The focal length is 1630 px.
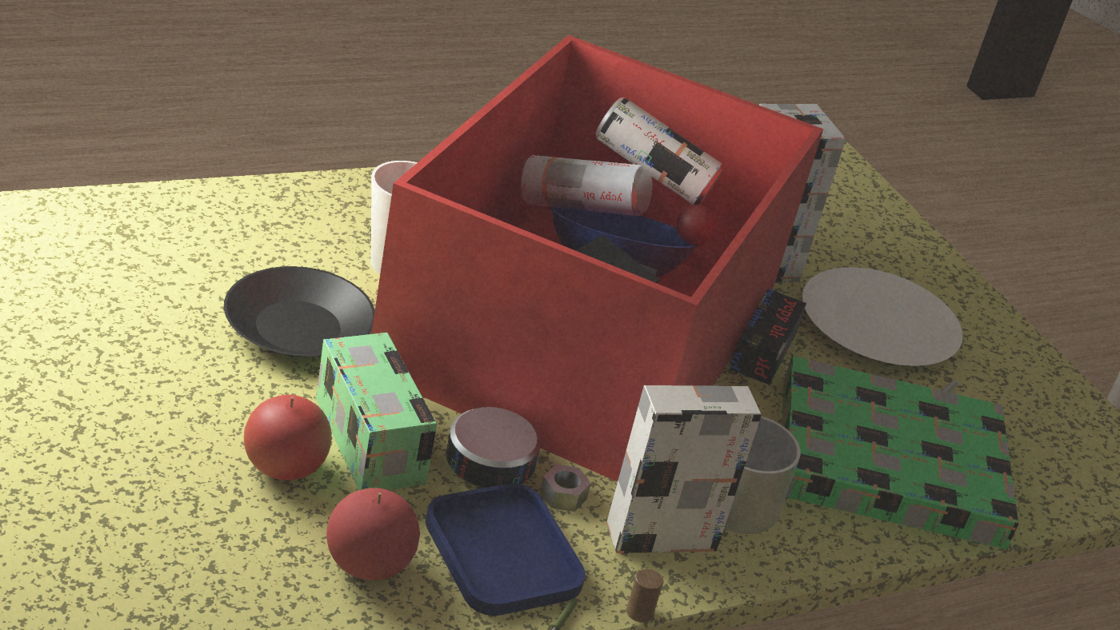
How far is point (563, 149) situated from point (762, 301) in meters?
0.293

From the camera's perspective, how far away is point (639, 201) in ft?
5.530

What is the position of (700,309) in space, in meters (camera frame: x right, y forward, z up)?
(0.123, 1.435, 0.005)

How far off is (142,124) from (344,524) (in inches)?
80.55

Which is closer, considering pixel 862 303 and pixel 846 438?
pixel 846 438

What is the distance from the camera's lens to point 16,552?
1.333 m

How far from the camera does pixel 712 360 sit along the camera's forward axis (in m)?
1.621

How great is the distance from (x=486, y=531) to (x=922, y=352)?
23.56 inches

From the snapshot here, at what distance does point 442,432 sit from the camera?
5.095ft

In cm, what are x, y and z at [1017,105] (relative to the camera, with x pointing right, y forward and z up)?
(112.8, 402.3, 51.8)

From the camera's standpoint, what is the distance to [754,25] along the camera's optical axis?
411.8cm

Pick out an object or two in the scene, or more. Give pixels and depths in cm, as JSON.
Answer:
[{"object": "box", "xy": [900, 452], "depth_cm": 160.0}, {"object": "plate", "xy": [882, 316], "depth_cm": 185.2}]

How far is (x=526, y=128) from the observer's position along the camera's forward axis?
5.751ft

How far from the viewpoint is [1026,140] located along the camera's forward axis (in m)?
3.873

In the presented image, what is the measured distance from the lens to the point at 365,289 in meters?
1.717

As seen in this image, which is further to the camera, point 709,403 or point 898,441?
point 898,441

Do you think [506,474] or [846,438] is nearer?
[506,474]

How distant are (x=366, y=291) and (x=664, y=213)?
0.357m
